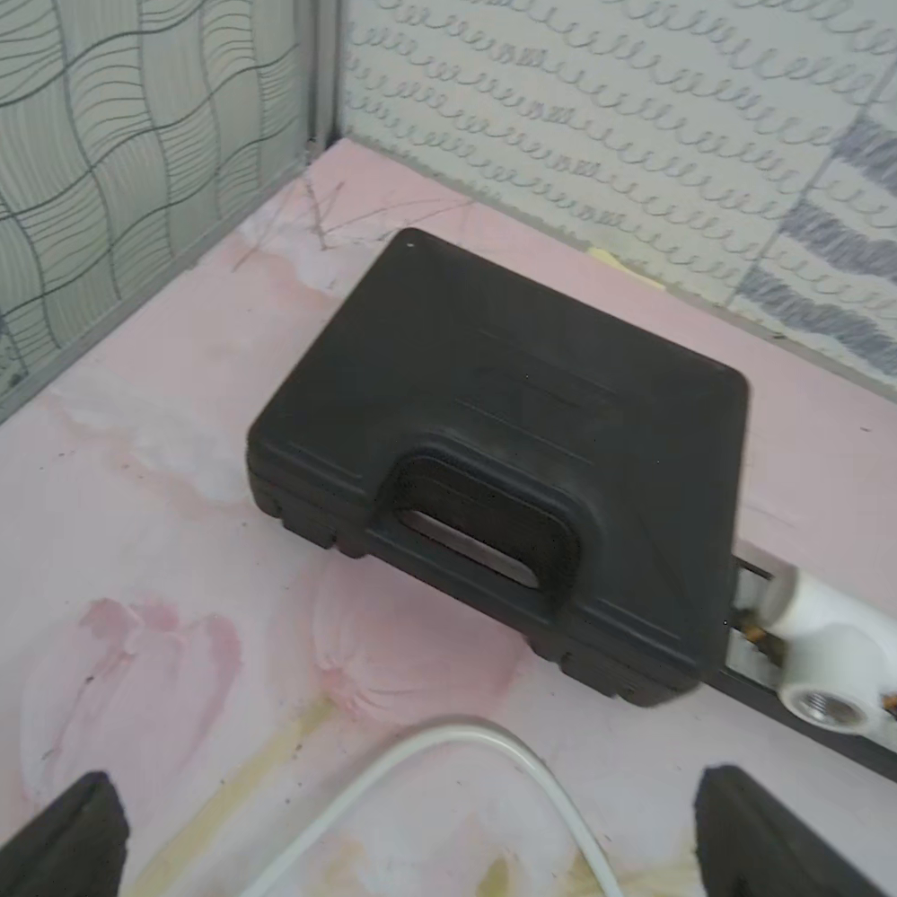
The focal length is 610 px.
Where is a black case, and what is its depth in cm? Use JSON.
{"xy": [503, 423], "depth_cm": 29.8}
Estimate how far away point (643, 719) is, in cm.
29.6
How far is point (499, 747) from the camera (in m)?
0.28
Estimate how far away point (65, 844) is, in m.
0.08
